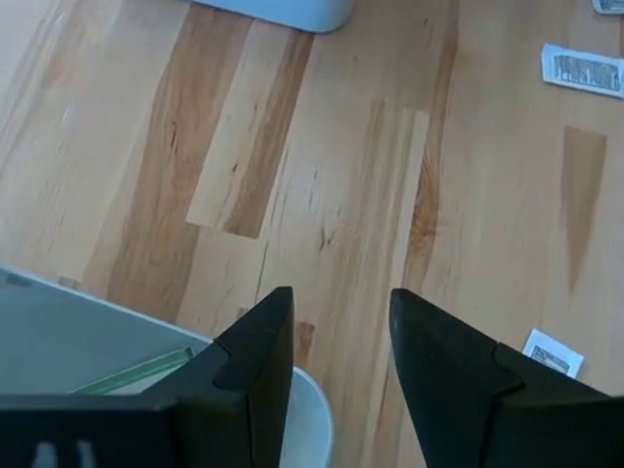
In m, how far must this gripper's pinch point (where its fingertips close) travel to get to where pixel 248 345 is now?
0.043

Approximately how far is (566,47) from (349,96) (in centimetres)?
17.0

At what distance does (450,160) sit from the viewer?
10.80 inches

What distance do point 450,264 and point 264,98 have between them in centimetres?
15.8

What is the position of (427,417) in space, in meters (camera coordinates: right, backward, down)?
(0.023, -0.083, 0.037)

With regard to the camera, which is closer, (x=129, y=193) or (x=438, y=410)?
(x=438, y=410)

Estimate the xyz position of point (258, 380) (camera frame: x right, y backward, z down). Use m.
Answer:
(-0.008, -0.061, 0.021)

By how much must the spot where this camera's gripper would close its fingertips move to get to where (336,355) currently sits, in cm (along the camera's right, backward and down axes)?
(0.4, -12.5, 4.7)

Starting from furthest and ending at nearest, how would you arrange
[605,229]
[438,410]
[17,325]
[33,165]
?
1. [605,229]
2. [33,165]
3. [17,325]
4. [438,410]

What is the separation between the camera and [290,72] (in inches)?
11.08

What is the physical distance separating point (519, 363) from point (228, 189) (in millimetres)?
211

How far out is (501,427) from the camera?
2.30 inches

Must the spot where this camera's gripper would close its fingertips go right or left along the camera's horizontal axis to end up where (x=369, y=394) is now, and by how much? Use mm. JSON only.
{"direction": "right", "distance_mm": 22}

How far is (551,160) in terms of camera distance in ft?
0.923

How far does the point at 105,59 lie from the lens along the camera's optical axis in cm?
27.2

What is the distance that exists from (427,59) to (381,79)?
3.8 cm

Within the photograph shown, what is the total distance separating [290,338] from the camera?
91mm

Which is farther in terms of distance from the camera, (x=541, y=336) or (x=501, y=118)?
(x=501, y=118)

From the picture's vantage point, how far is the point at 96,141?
0.256m

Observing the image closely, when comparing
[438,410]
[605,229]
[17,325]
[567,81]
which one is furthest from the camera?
[567,81]

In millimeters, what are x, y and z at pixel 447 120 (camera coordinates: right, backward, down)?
(91, -282, -76)

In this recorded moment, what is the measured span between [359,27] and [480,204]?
0.489ft

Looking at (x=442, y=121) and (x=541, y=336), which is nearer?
(x=541, y=336)

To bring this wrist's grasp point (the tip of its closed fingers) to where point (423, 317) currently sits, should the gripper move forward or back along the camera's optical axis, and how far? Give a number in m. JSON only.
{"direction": "back", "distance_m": 0.023}

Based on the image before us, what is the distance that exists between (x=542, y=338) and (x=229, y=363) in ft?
0.782

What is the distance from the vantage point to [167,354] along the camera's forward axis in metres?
0.222

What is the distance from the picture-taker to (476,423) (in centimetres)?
6.4
